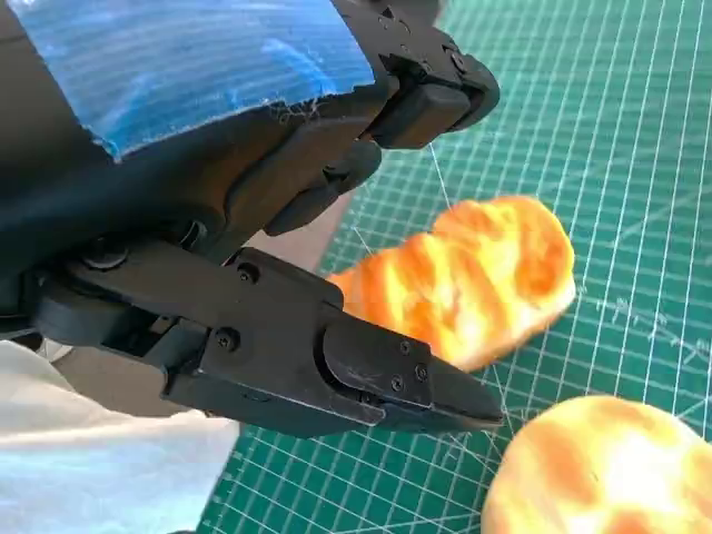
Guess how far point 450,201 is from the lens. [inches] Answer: approx. 8.9 in
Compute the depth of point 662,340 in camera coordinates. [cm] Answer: approx. 16.9 cm
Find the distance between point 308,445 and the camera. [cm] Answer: approx. 18.9 cm
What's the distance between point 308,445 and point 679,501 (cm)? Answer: approx. 13.1 cm
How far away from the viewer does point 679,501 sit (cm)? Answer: approx. 11.2 cm
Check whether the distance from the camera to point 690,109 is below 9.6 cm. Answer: no
